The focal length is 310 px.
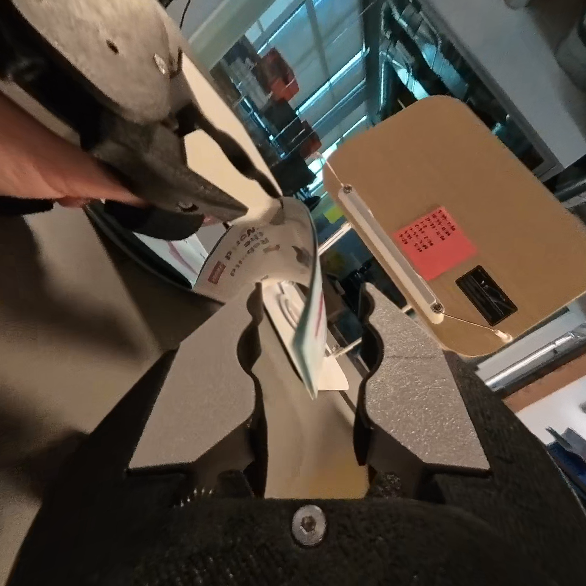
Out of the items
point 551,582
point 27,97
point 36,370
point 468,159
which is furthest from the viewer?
point 468,159

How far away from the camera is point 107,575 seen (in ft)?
0.144

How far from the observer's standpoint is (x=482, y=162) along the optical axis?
1.339ft

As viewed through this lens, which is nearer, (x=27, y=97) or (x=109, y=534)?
(x=109, y=534)

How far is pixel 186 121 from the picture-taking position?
14.9cm

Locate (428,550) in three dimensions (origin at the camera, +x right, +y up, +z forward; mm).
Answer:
(21, -40, 43)

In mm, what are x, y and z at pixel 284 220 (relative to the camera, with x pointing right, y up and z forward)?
(-4, 48, 209)

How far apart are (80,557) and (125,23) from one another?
0.482 ft

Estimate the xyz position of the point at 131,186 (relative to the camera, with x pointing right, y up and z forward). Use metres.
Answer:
(-0.056, 0.037, 0.115)

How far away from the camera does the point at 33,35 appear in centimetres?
8.4

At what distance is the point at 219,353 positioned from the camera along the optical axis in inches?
3.65

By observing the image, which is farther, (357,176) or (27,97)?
(357,176)

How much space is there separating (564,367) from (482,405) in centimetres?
308.9

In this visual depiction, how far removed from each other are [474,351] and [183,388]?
0.358 metres

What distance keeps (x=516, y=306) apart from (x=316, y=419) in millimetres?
275

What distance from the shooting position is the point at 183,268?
0.886 feet

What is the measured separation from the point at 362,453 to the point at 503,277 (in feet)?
0.887

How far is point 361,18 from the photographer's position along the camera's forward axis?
4553mm

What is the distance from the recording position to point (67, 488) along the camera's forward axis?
0.195 ft

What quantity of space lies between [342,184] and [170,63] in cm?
31.6

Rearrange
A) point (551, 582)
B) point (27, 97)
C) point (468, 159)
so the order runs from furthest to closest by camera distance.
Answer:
point (468, 159)
point (27, 97)
point (551, 582)

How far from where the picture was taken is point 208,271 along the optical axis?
0.233 meters

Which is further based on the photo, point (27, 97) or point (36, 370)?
point (36, 370)
